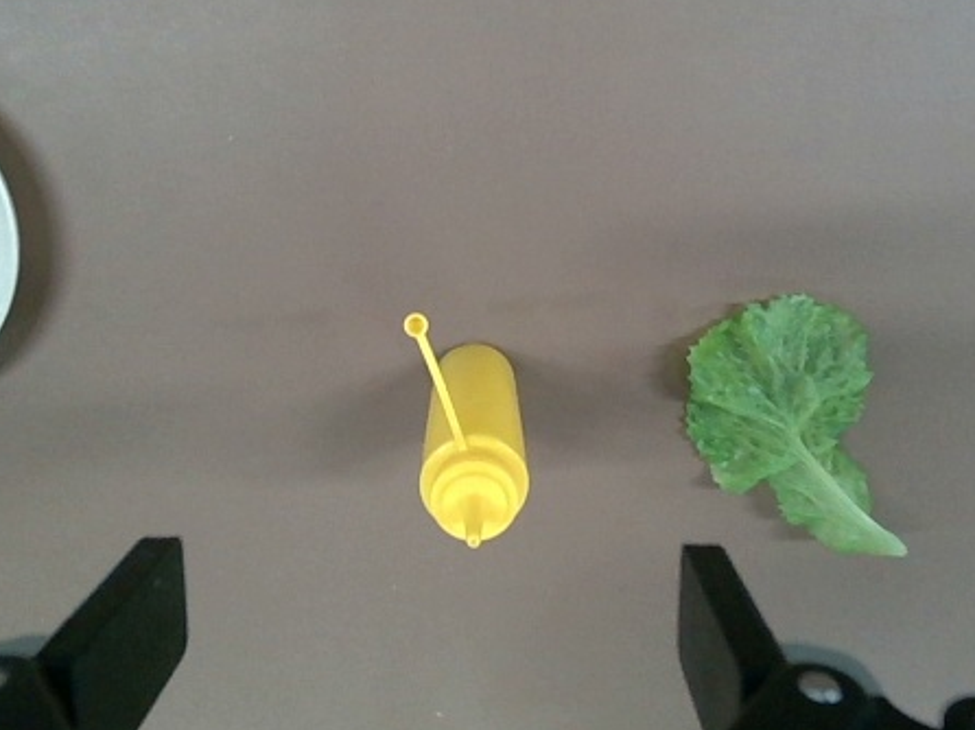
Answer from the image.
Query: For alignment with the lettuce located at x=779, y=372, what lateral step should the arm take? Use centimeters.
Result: right 17.9 centimeters
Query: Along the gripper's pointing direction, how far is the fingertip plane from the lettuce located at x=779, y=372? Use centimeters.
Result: about 32.3 centimeters
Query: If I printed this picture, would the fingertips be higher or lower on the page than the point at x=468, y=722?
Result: higher
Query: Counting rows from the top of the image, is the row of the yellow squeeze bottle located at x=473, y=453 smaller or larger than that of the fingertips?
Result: smaller
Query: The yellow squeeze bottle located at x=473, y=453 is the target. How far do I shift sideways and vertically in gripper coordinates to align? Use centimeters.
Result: right 0.3 centimeters, then down 4.8 centimeters
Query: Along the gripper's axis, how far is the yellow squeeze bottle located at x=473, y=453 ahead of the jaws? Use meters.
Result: about 0.196 meters
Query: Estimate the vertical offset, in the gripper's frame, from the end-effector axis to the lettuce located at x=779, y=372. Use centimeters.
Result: down 4.6 centimeters
